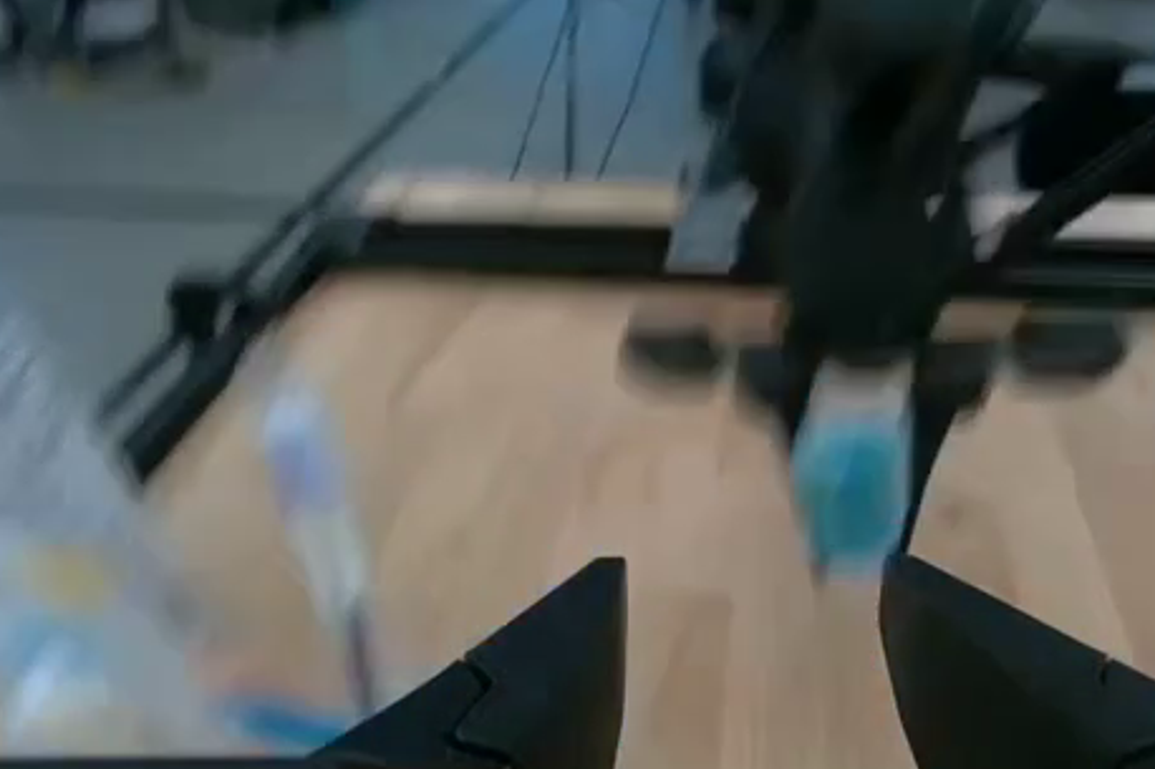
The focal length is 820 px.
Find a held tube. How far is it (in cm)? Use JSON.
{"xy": [853, 472], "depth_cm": 28.3}
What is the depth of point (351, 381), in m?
0.54
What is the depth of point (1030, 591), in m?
0.40
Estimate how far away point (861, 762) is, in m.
0.34
